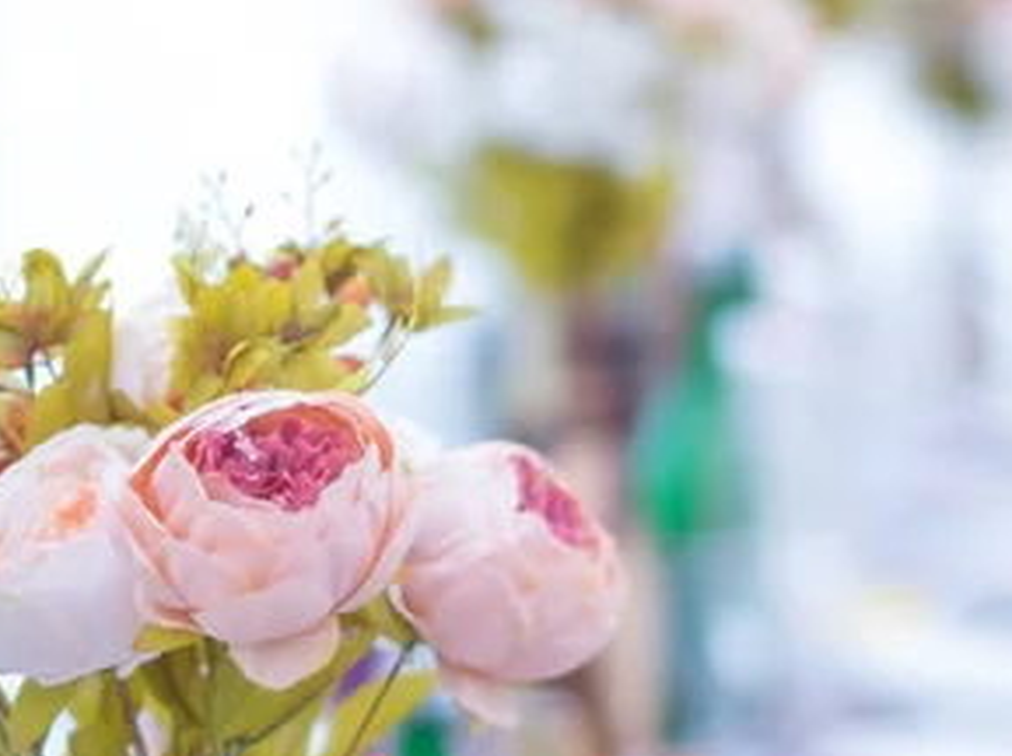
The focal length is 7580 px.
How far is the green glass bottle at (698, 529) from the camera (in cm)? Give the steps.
Edges: (698, 279), (691, 741)
Physical span: about 28.3 cm
Span in the image = sqrt((698 - 691)^2 + (741 - 279)^2) = 462 px
Depth = focal length * physical span / span in the image = 7580 * 28.3 / 462 = 464.3 cm
